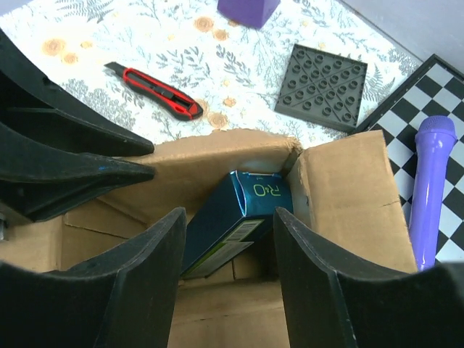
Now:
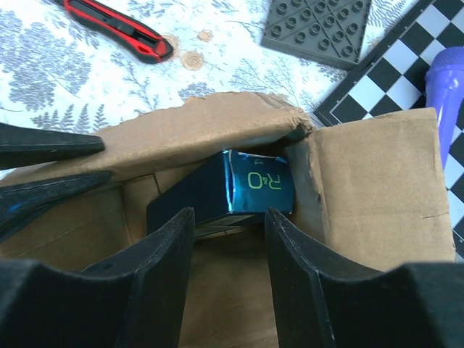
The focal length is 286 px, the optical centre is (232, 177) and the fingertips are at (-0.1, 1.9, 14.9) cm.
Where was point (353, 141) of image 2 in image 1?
[329, 154]
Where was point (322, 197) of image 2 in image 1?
[309, 198]
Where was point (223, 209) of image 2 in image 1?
[238, 215]
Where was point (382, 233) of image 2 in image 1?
[354, 221]
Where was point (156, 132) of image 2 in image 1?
[190, 146]
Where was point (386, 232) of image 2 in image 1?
[356, 219]
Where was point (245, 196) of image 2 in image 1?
[254, 202]
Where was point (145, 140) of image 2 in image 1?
[182, 149]
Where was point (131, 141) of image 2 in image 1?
[172, 150]
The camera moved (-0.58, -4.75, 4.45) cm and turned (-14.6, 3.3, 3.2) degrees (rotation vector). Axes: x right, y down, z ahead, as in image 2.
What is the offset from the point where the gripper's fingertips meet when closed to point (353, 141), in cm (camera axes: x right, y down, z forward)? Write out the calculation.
Match in image 1: (329, 154)
Lens distortion: small
Without the rotation = (329, 154) rotated by (14.6, -3.3, -3.2) degrees = (312, 73)
Disparity in y = 73 − 141 = -68 px
Pixels from centre = 73 − 177 = -104 px
Depth = (focal length × move down − pixels from centre × move ahead) / disparity = (286 × (-4.75) − (-104) × 4.45) / (-68) = (-1358.5 − (-462.8)) / (-68) = -895.7 / (-68) = 13.2 cm
Right of the camera = (x − centre x) × depth / focal length = (353 − 232) × 13.2 / 286 = 5.6 cm
Down from the camera = (y − centre y) × depth / focal length = (141 − 177) × 13.2 / 286 = -1.7 cm
From the fingertips = (right, down, depth) − fingertips = (5.6, -1.7, 13.2) − (-0.1, 1.9, 14.9) = (5.7, -3.6, -1.7) cm
Would closing now pinch that exact spot? no
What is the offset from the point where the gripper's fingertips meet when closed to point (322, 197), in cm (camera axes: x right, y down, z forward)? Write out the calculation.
Match in image 1: (309, 198)
Lens distortion: small
Without the rotation = (309, 198) rotated by (14.6, -3.3, -3.2) degrees = (292, 121)
Disparity in y = 121 − 197 = -76 px
Pixels from centre = 121 − 177 = -56 px
Depth = (focal length × move down − pixels from centre × move ahead) / disparity = (286 × (-4.75) − (-56) × 4.45) / (-76) = (-1358.5 − (-249.2)) / (-76) = -1109.3 / (-76) = 14.6 cm
Right of the camera = (x − centre x) × depth / focal length = (322 − 232) × 14.6 / 286 = 4.6 cm
Down from the camera = (y − centre y) × depth / focal length = (197 − 177) × 14.6 / 286 = 1.0 cm
From the fingertips = (right, down, depth) − fingertips = (4.6, 1.0, 14.6) − (-0.1, 1.9, 14.9) = (4.7, -0.9, -0.3) cm
Would closing now pinch that exact spot? maybe
